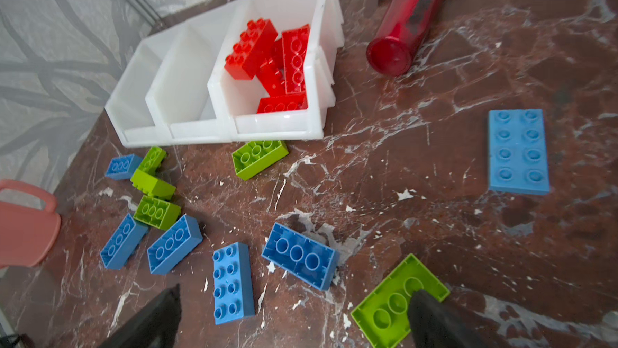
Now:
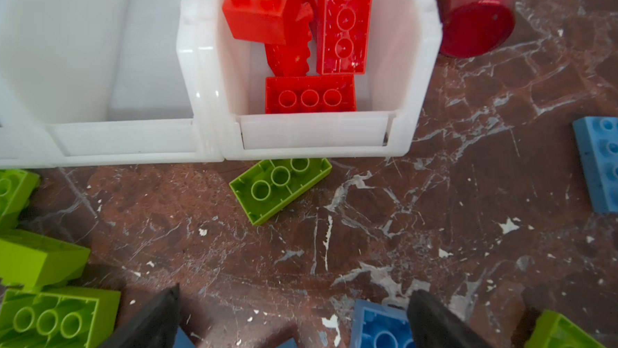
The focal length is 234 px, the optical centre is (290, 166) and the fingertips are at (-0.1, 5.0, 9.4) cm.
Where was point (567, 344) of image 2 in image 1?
[411, 276]
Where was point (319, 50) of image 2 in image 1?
[285, 80]
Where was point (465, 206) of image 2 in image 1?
[374, 178]
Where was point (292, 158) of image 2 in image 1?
[264, 140]
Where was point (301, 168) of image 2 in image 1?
[267, 146]
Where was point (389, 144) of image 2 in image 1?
[307, 129]
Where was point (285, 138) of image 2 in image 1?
[256, 127]
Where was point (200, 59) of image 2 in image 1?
[216, 89]
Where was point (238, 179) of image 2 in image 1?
[236, 151]
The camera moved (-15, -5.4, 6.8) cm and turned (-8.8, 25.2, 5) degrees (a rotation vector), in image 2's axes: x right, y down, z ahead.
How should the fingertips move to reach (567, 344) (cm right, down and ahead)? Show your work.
In image 1: (411, 276)
Lens distortion: small
Corrected for the turn = (411, 276) rotated by (8.8, -25.2, -5) degrees = (302, 220)
Parallax in x = 302 - 567 = -265 px
Pixels from centre = 302 - 290 = 12 px
Depth = (focal length * move right - pixels from centre * move ahead) / parallax = (234 * (-15) - 12 * 6.8) / (-265) = (-3510 - 81.6) / (-265) = -3591.6 / (-265) = 13.6 cm
Right of the camera ≈ 16.1 cm
Down from the camera ≈ 9.7 cm
From the fingertips = (right, down, depth) - fingertips = (16.1, 9.7, 13.6) - (-0.1, 5.0, 9.4) = (16.2, 4.7, 4.2) cm
Between the fingers? no
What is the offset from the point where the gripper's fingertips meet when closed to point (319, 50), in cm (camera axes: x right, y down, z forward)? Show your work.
In image 1: (285, 80)
Lens distortion: small
Corrected for the turn = (285, 80) rotated by (8.8, -25.2, -5) degrees = (157, 27)
Parallax in x = 157 - 319 = -162 px
Pixels from centre = 157 - 290 = -133 px
Depth = (focal length * move right - pixels from centre * move ahead) / parallax = (234 * (-15) - (-133) * 6.8) / (-162) = (-3510 - (-904.4)) / (-162) = -2605.6 / (-162) = 16.1 cm
Right of the camera ≈ 2.0 cm
Down from the camera ≈ -7.5 cm
From the fingertips = (right, down, depth) - fingertips = (2.0, -7.5, 16.1) - (-0.1, 5.0, 9.4) = (2.1, -12.5, 6.7) cm
Between the fingers? no
